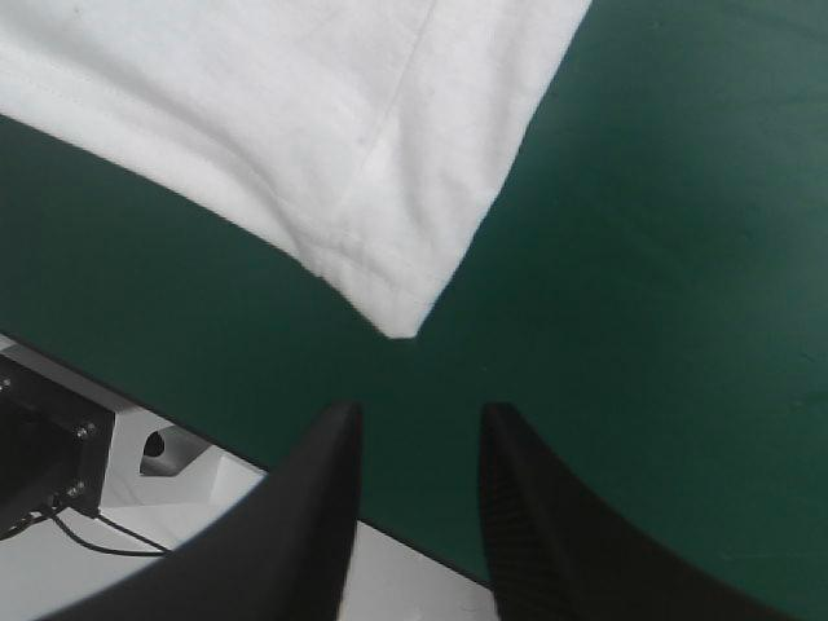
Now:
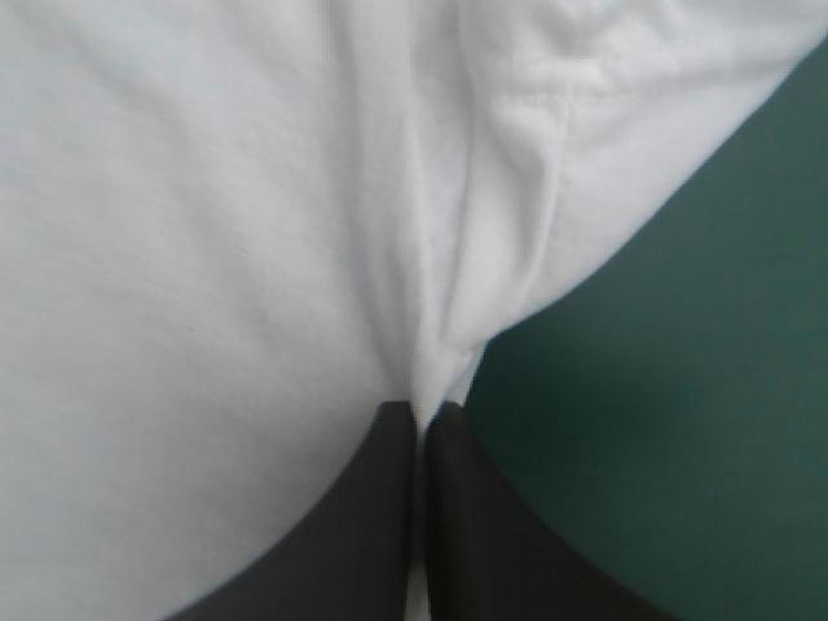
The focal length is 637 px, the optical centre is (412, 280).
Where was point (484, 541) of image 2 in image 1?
on the gripper
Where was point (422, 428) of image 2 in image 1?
on the gripper
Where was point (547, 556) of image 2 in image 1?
on the gripper
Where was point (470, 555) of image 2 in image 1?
on the gripper
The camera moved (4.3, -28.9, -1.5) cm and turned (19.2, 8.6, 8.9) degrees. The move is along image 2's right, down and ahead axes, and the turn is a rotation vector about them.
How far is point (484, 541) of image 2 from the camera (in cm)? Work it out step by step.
In image 1: it moves with the camera, so can't triangulate
Depth by eye ≈ 7.5 cm
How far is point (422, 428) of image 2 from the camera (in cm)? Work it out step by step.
In image 1: it moves with the camera, so can't triangulate
Depth by eye ≈ 10.6 cm
